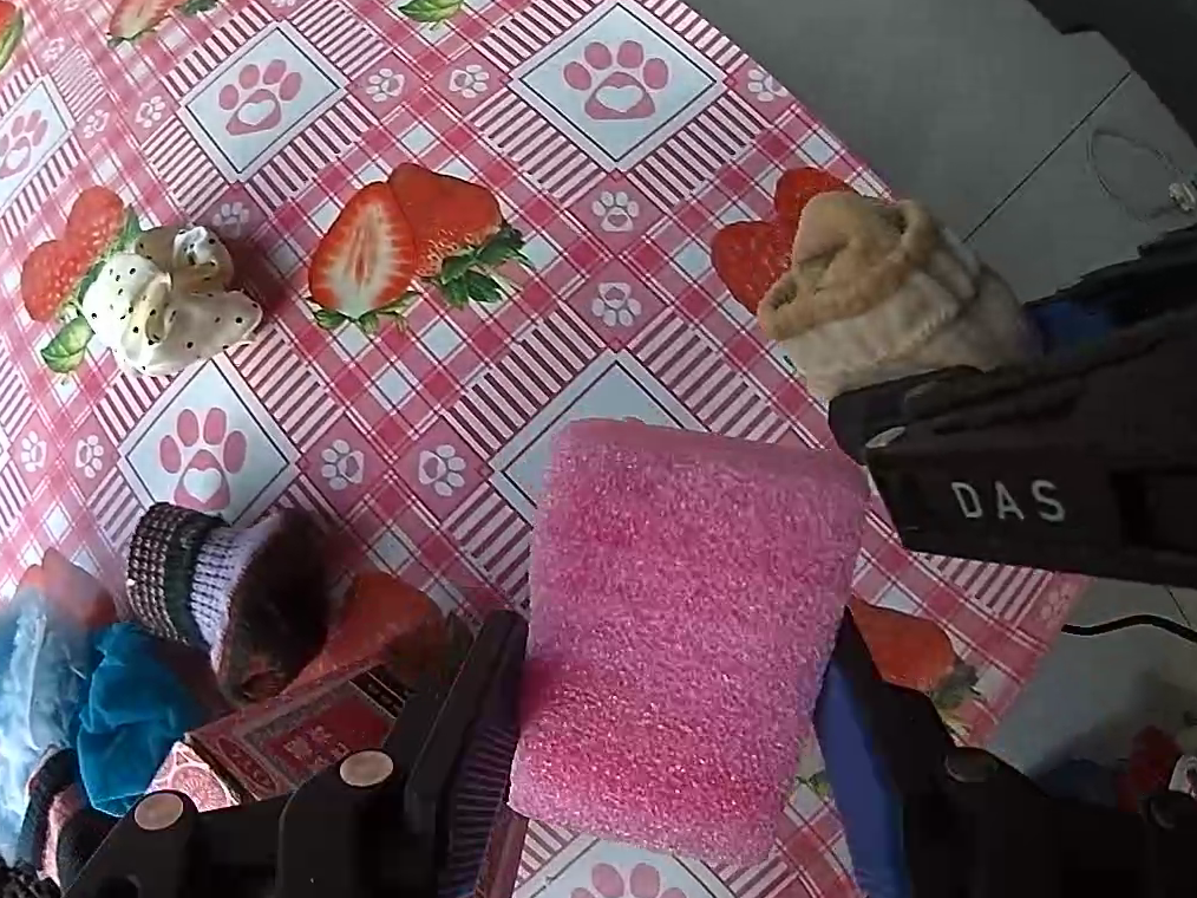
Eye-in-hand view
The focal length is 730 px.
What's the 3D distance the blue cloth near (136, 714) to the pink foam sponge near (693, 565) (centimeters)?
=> About 23.1 cm apart.
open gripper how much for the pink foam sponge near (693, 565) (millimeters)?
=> Close to 44 mm.
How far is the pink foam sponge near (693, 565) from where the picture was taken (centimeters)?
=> It's 10.1 cm away.
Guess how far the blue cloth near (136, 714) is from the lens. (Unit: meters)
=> The blue cloth near (136, 714) sits about 0.197 m away.
